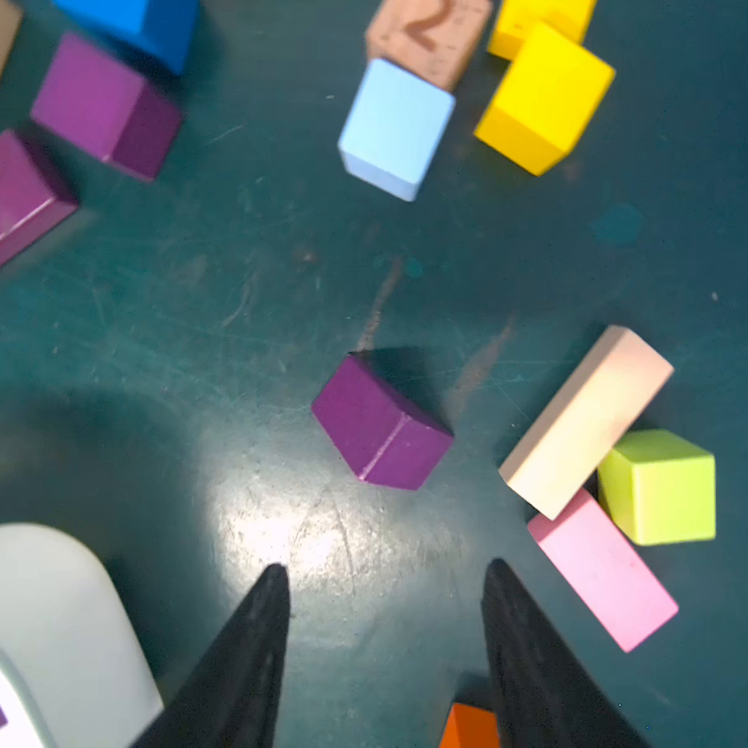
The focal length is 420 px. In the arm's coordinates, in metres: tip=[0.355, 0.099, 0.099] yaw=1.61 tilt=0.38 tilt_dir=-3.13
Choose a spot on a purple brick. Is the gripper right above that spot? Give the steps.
Purple brick: at (381, 421)
Where the gripper would land: (376, 487)
Gap right in the image ≈ 0.002 m
Gap up in the image ≈ 0.024 m
Image right, in the arm's axes = (cos(yaw), sin(yaw)) = (cos(1.61), sin(1.61)) = (-0.039, 0.999)
Image up, in the arm's axes = (-sin(yaw), cos(yaw)) = (-0.999, -0.039)
Move = gap right × image right + gap up × image up = 0.002 × (-0.039, 0.999) + 0.024 × (-0.999, -0.039) = (-0.024, 0.001) m
Goal = tip + move = (0.355, 0.099) + (-0.024, 0.001) = (0.331, 0.100) m
Length of the move = √((-0.024)² + 0.001²) = 0.024 m
Lined up (within 0.02 m)? 0.024 ≥ 0.02, so no
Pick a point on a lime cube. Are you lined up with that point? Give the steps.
Lime cube: at (660, 485)
Where the gripper would land: (376, 487)
Gap right in the image ≈ 0.102 m
Gap up in the image ≈ 0.003 m
Image right, in the arm's axes = (cos(yaw), sin(yaw)) = (cos(1.61), sin(1.61)) = (-0.039, 0.999)
Image up, in the arm's axes = (-sin(yaw), cos(yaw)) = (-0.999, -0.039)
Move = gap right × image right + gap up × image up = 0.102 × (-0.039, 0.999) + 0.003 × (-0.999, -0.039) = (-0.007, 0.102) m
Goal = tip + move = (0.355, 0.099) + (-0.007, 0.102) = (0.348, 0.201) m
Length of the move = √((-0.007)² + 0.102²) = 0.102 m
Lined up (within 0.02 m)? 0.102 ≥ 0.02, so no
